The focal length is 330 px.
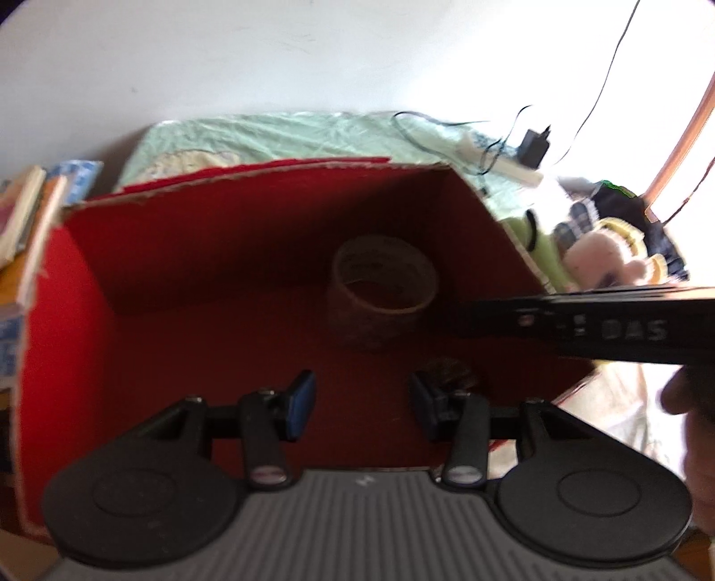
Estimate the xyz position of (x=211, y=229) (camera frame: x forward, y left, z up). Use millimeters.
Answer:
(209, 109, 47)

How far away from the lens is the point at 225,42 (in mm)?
377

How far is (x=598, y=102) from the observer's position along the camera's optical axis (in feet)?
2.081

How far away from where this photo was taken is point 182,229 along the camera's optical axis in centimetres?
19.8

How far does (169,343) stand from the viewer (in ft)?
0.781

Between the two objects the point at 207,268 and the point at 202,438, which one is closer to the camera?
the point at 202,438

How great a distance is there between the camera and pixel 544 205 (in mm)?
509

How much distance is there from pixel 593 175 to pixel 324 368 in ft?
3.611

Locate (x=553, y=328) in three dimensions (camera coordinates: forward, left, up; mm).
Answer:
(118, -73, -12)

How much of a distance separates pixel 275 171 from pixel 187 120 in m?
0.427

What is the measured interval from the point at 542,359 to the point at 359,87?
553 mm

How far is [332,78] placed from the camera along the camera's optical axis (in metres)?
0.492

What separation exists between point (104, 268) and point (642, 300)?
30.5 cm

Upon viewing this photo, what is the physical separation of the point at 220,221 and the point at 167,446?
0.179 m

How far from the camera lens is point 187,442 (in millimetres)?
68

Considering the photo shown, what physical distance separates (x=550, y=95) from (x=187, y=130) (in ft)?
2.571

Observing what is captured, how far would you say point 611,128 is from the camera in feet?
2.356

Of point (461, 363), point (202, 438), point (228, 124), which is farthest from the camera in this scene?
point (228, 124)

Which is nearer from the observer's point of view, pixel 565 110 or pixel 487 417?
pixel 487 417

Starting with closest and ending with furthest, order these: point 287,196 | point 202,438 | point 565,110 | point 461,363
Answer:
1. point 202,438
2. point 287,196
3. point 461,363
4. point 565,110

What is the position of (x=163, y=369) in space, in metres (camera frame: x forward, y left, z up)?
(0.225, 0.165, -0.058)

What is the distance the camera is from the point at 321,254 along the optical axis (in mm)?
276
